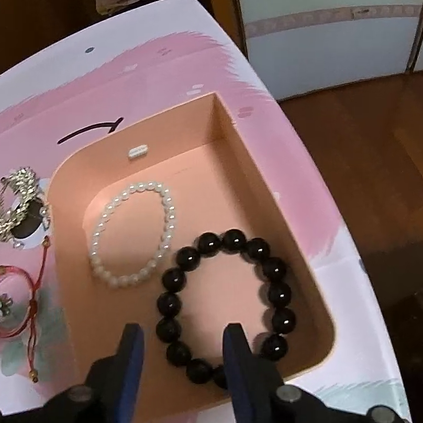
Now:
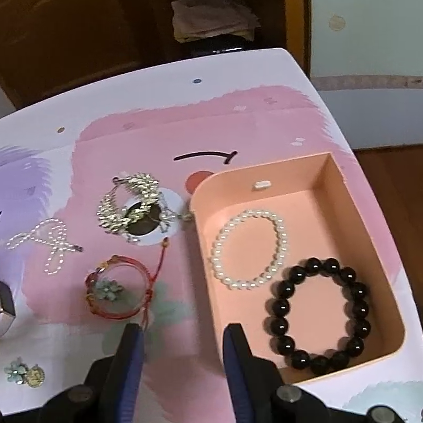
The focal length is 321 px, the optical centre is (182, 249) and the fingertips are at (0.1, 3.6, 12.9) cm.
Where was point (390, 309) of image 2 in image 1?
[313, 293]
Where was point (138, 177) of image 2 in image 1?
[18, 173]
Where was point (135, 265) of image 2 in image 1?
[20, 273]
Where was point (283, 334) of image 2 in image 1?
[175, 339]
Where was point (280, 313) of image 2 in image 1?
[169, 313]
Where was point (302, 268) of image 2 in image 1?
[193, 250]
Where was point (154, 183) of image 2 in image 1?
[31, 176]
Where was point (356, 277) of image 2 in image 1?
[270, 250]
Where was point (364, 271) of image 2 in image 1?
[280, 241]
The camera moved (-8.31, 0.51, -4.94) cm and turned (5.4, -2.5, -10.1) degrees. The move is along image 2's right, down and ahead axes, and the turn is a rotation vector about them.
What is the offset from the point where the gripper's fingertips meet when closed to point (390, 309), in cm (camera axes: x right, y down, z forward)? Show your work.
In image 1: (313, 293)
Lens distortion: too large to triangulate
Estimated depth ≈ 19.0 cm
Right of the camera ≈ 14.8 cm
Down from the camera ≈ 4.3 cm
From the fingertips = (right, down, depth) - fingertips = (14.8, 4.3, 19.0) - (0.1, 3.6, 12.9) = (14.7, 0.7, 6.1) cm
Between the fingers? no
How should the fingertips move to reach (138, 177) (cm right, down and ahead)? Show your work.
In image 1: (18, 173)
Lens distortion: too large to triangulate
Estimated depth ≈ 34.7 cm
Right of the camera = (x - centre x) × depth / focal length = (138 - 182) × 34.7 / 321 = -4.8 cm
Down from the camera = (y - centre y) × depth / focal length = (177 - 249) × 34.7 / 321 = -7.8 cm
From the fingertips = (right, down, depth) - fingertips = (-4.8, -7.8, 34.7) - (0.1, 3.6, 12.9) = (-4.9, -11.4, 21.8) cm
Between the fingers? no
